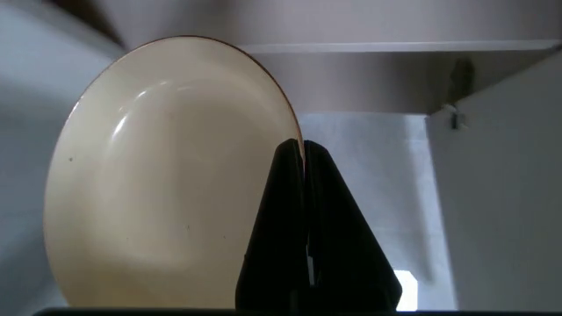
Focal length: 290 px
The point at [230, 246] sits 15.3 cm from the camera.
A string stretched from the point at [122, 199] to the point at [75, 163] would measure 3.1 cm.
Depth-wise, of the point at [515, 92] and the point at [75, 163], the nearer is the point at [75, 163].
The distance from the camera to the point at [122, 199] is 16.3 cm.
